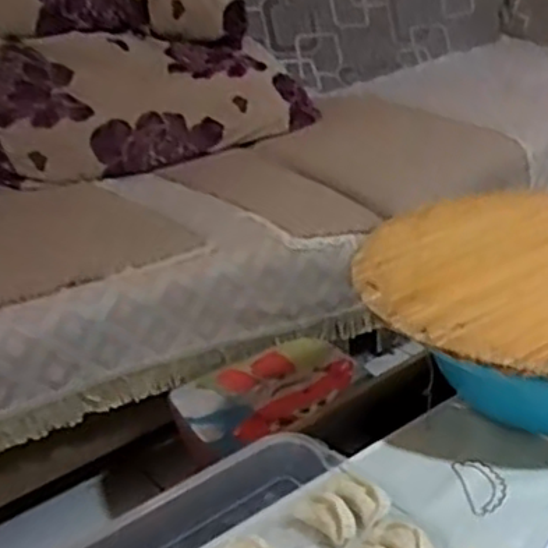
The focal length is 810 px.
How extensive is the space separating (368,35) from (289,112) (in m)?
0.629

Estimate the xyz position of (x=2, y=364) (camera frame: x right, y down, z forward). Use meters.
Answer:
(-0.363, 0.125, 1.128)

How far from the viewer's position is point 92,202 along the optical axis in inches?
62.74

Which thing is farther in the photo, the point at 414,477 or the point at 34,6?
the point at 34,6

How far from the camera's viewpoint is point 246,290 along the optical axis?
4.457 feet

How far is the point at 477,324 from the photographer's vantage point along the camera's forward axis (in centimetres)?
71.8

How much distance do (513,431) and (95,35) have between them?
1.209m

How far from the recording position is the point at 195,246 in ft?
4.457

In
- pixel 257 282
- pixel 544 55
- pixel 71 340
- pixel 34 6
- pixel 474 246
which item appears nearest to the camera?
pixel 474 246

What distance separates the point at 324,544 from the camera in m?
0.641

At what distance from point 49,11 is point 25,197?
0.347 metres

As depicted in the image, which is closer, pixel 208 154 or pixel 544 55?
pixel 208 154

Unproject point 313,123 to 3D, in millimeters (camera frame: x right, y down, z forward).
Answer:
(94, -340, 1922)

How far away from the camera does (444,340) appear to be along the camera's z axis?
0.694 metres

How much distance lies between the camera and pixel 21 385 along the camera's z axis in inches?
45.34

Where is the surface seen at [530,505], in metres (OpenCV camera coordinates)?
(0.220, 0.198, 0.665)

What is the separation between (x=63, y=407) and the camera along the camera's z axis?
3.918 feet

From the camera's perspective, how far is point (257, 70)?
186.8cm

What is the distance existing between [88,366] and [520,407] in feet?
2.245

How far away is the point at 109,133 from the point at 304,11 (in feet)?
2.730

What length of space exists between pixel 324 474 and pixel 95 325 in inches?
22.94

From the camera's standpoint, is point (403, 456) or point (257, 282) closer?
point (403, 456)

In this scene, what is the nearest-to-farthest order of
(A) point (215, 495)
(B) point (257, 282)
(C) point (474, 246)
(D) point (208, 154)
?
(A) point (215, 495) → (C) point (474, 246) → (B) point (257, 282) → (D) point (208, 154)
